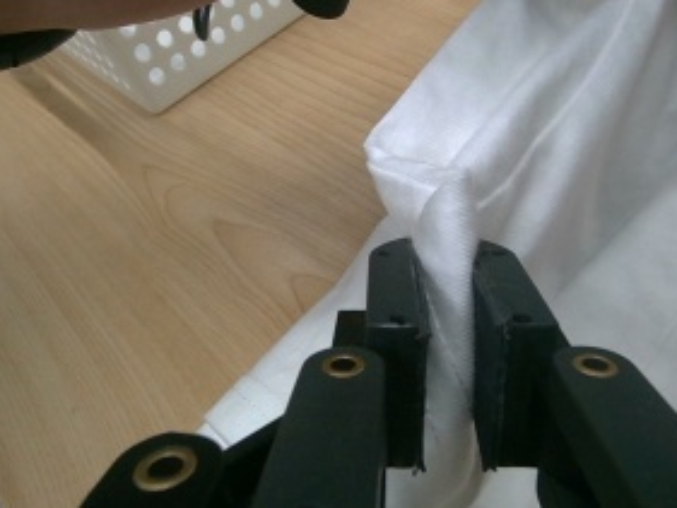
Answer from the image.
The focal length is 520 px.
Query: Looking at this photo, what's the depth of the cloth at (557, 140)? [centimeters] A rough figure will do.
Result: Approx. 11 centimeters.
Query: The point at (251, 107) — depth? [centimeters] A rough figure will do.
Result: Approx. 31 centimeters.
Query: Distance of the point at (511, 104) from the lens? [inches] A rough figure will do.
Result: Approx. 5 inches.
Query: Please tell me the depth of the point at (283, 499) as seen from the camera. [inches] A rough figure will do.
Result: Approx. 2 inches.
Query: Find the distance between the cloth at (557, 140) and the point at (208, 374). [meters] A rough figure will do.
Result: Approx. 0.16 meters.
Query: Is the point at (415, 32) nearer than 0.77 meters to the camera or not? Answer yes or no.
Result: Yes.
